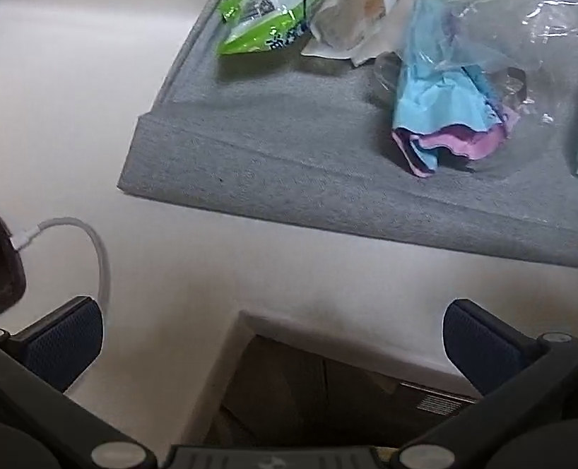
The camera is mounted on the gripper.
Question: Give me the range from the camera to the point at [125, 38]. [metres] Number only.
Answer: 0.410

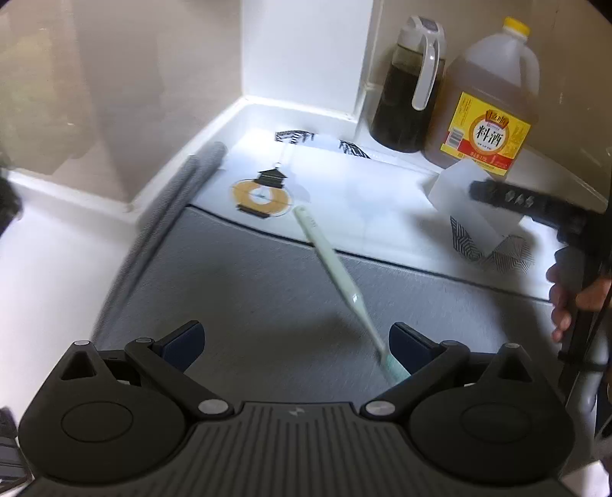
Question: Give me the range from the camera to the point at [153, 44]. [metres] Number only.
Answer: 0.160

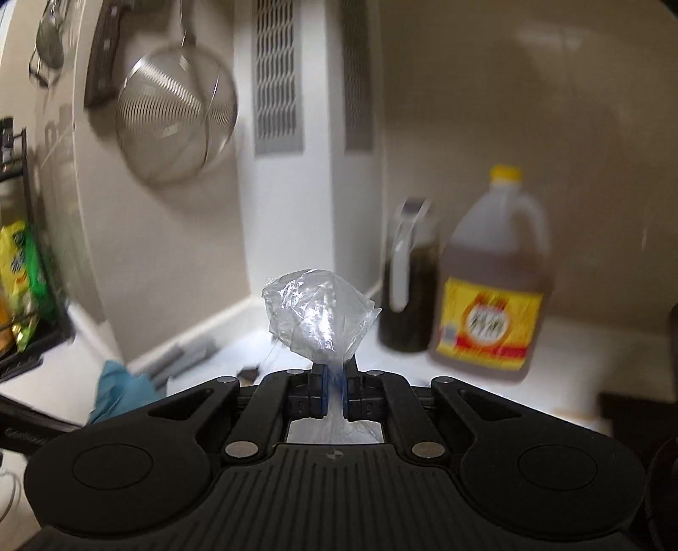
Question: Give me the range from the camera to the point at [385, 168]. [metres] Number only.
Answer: 0.443

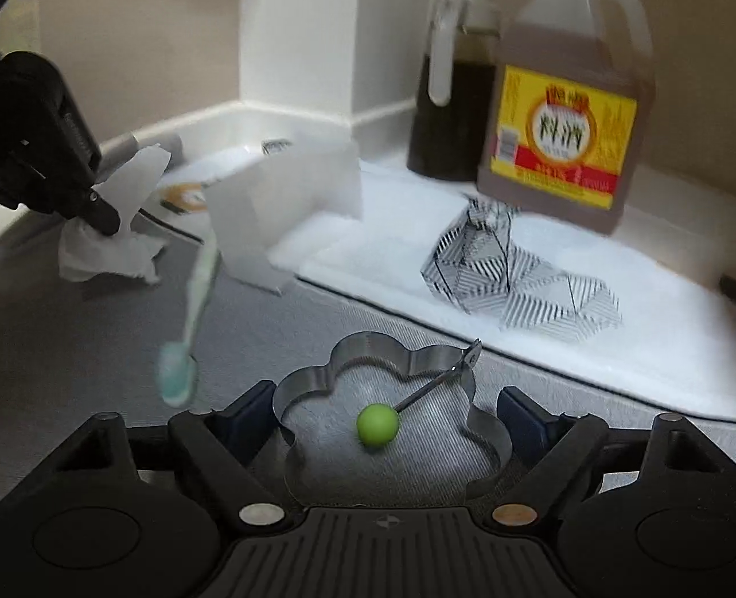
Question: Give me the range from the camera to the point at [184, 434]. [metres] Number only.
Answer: 0.082

